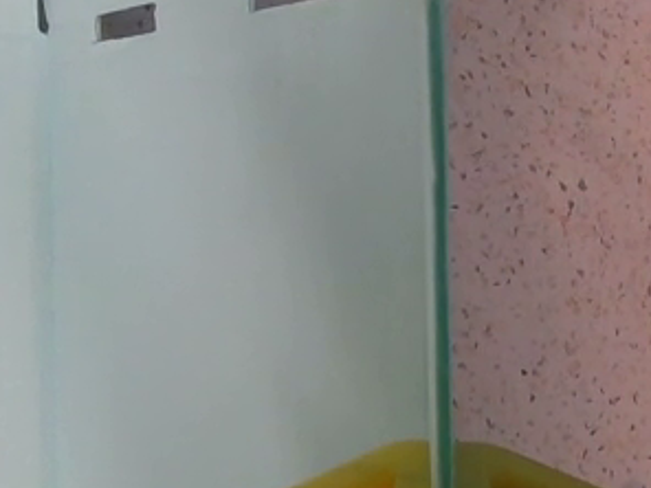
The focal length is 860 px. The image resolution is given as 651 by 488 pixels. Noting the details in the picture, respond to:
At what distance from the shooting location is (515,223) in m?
0.267

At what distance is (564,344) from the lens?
0.274 m

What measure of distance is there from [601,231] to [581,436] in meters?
0.068

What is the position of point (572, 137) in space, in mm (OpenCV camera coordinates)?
(84, -36, 282)

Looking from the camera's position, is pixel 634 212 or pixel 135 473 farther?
pixel 634 212

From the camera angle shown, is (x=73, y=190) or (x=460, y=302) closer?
(x=73, y=190)

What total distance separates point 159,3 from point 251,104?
0.028 m

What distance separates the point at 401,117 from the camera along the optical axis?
0.116m

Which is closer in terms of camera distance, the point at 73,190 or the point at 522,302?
the point at 73,190

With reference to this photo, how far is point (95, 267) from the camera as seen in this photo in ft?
0.541

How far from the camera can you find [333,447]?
0.405ft

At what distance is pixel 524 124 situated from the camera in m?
0.272

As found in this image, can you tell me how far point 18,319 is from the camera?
175mm

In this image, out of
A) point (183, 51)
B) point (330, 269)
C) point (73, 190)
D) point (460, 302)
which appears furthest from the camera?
point (460, 302)

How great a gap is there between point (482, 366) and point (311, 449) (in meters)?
0.140

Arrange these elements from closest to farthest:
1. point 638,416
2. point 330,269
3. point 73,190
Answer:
point 330,269 → point 73,190 → point 638,416

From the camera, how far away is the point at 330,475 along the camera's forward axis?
0.279 feet

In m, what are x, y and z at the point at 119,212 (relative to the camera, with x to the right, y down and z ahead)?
(-0.036, -0.006, 0.159)

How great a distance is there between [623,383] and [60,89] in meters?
0.206

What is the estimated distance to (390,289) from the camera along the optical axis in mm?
117

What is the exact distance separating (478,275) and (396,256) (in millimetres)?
148

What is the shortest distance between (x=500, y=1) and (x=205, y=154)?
16.0 cm

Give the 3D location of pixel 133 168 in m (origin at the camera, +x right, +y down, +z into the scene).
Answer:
(-0.033, -0.014, 0.157)
